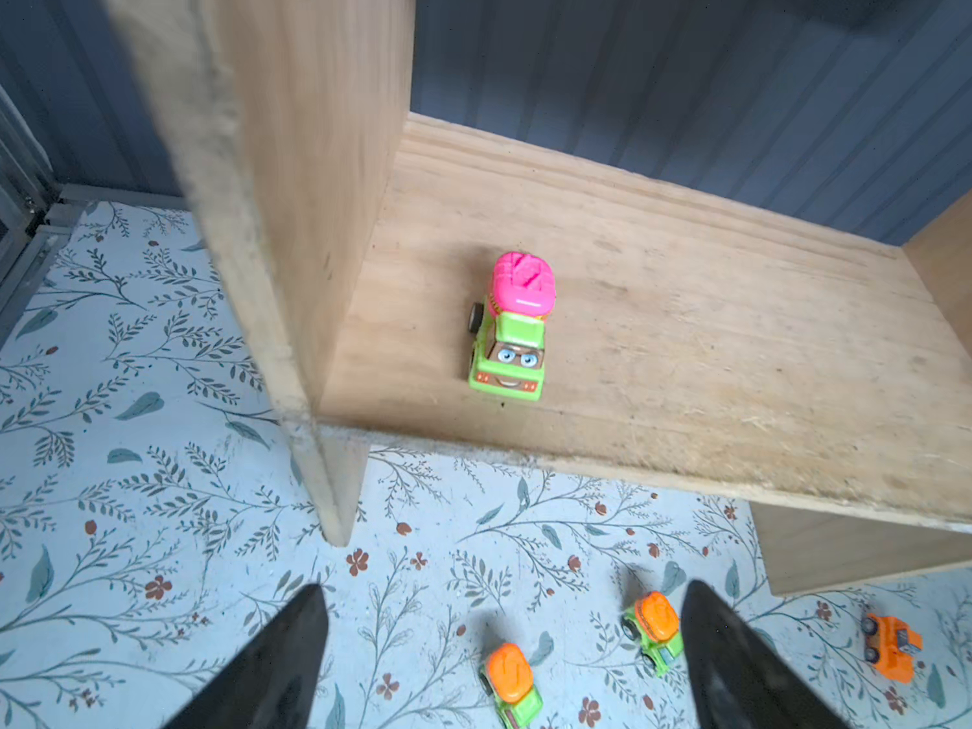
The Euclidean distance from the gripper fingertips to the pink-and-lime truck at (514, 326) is 93 mm.
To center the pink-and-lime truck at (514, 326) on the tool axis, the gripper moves 6 mm right and 24 mm up.
